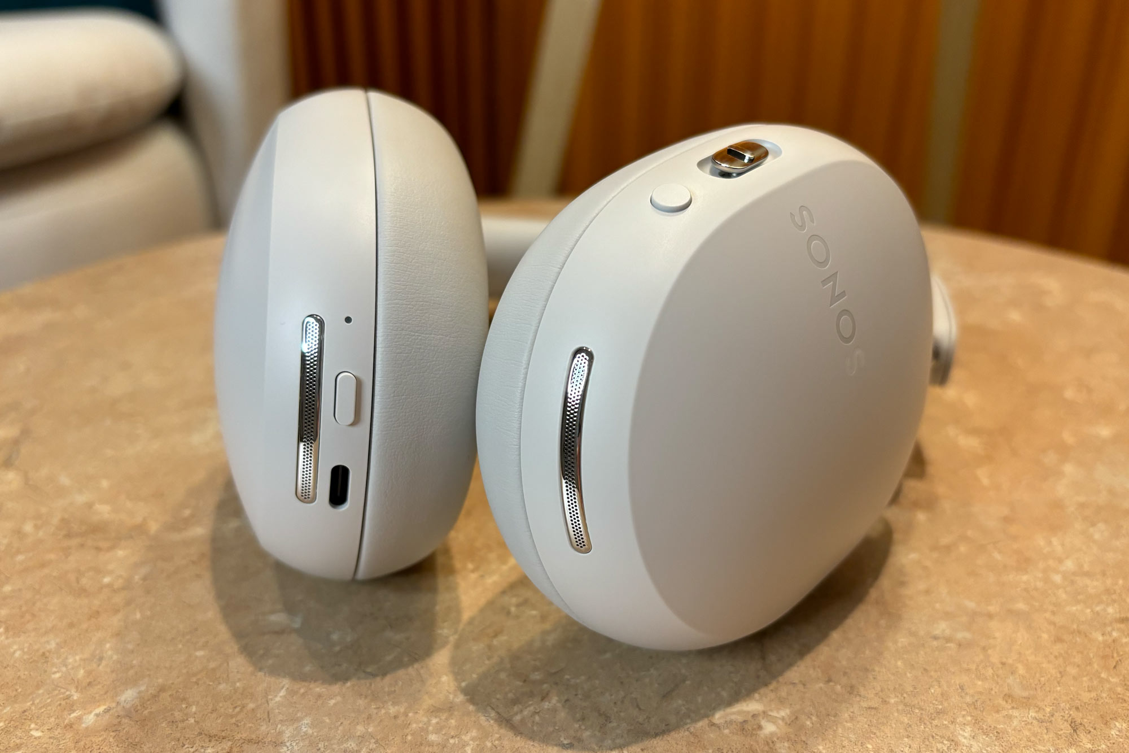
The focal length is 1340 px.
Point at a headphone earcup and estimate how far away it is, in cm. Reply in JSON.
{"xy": [353, 334], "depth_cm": 24.7}
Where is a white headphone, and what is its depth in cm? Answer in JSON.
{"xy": [588, 366], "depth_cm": 23.3}
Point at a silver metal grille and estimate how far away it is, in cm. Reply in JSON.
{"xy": [572, 450], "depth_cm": 23.5}
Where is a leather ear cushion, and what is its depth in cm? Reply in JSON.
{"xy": [517, 363], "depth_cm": 24.3}
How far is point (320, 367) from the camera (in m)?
0.247
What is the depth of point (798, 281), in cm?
24.3
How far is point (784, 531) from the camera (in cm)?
25.1
